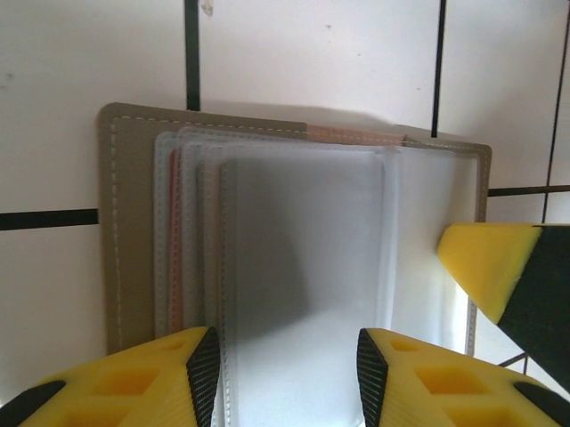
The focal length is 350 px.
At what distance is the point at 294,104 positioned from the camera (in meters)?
0.111

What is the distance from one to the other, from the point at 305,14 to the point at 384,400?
0.108m

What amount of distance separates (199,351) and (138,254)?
0.030 m

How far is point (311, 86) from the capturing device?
4.45 inches

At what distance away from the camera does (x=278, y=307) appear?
0.358 feet

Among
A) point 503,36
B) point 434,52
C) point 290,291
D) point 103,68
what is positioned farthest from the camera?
point 503,36

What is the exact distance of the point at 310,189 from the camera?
10.9 cm

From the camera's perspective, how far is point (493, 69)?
158 millimetres

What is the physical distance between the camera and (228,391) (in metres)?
0.105

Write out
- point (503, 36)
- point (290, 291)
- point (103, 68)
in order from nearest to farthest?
point (103, 68)
point (290, 291)
point (503, 36)

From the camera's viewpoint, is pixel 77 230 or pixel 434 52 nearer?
pixel 77 230

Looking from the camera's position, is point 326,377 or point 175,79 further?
point 326,377

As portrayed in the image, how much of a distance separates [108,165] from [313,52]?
0.071 m

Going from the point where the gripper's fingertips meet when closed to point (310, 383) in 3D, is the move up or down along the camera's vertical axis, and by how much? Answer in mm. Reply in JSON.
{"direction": "down", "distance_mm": 24}

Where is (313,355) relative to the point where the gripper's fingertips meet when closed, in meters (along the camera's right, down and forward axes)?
(0.009, 0.013, 0.026)

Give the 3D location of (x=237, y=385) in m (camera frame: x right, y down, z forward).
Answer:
(-0.014, 0.052, 0.107)

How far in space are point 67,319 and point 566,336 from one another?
0.459 ft

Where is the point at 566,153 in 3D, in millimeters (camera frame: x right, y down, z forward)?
(164, -36, 202)

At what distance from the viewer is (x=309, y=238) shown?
0.112 m

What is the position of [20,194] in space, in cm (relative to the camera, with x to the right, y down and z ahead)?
(-6.0, -0.5, 8.0)

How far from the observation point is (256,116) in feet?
0.345

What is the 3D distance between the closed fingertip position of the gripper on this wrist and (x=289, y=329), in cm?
1.9

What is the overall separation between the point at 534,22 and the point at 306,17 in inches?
5.21

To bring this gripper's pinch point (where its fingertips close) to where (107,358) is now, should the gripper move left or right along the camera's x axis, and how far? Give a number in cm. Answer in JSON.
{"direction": "left", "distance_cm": 3.8}

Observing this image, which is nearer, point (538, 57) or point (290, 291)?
point (290, 291)

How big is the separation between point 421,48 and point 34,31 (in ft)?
0.409

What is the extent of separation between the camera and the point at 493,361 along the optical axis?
7.58 inches
